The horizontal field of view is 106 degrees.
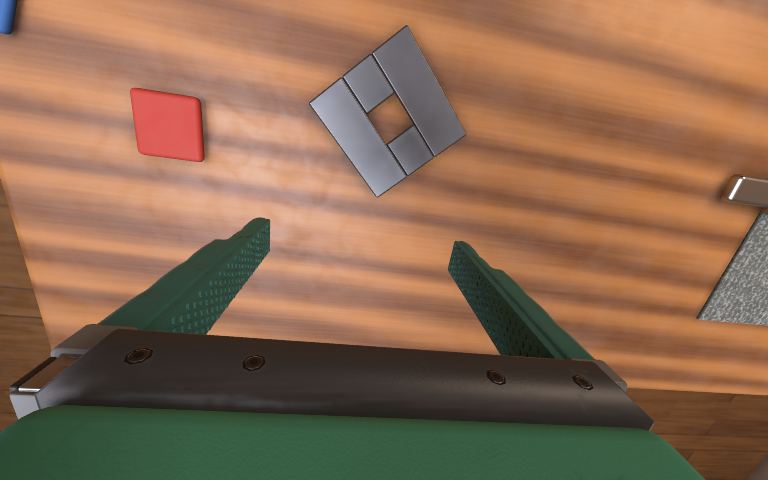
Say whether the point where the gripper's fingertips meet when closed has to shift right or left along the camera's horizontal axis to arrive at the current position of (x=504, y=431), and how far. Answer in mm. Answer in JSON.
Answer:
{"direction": "right", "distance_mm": 39}

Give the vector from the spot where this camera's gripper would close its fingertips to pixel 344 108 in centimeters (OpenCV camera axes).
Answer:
(-2.4, -13.2, 7.5)

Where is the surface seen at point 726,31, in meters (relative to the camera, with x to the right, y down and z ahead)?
(0.344, -0.209, 0.292)

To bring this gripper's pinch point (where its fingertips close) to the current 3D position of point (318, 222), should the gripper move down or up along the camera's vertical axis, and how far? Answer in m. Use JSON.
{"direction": "up", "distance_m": 0.024}

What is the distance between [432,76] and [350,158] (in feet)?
0.364

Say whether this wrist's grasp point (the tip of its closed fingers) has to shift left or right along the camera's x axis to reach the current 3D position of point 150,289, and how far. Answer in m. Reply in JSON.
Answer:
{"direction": "left", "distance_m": 0.069}

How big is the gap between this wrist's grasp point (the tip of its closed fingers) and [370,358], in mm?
138

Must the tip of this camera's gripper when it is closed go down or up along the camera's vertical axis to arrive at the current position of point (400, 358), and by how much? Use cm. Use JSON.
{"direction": "down", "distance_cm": 2.6}

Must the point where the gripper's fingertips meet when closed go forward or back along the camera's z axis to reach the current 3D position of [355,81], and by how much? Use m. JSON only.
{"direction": "forward", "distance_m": 0.068}

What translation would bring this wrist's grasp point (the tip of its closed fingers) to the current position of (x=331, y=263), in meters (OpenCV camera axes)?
(-0.048, 0.024, 0.140)

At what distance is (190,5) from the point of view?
0.253 metres

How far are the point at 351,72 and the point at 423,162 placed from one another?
0.360ft

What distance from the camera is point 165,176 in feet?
0.983

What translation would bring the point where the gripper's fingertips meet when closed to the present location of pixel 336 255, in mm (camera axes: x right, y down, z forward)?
(-42, 14, 137)

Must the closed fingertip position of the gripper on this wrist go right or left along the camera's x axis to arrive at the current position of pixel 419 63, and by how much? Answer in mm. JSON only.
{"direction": "right", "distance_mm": 48}

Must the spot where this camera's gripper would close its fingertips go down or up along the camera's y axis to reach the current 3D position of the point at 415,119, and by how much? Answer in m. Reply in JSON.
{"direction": "up", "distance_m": 0.125}

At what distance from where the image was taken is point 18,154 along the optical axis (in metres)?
0.282

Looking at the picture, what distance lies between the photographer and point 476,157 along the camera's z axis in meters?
0.317

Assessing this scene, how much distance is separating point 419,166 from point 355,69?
0.110 meters

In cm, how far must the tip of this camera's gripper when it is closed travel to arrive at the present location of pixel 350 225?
12.9
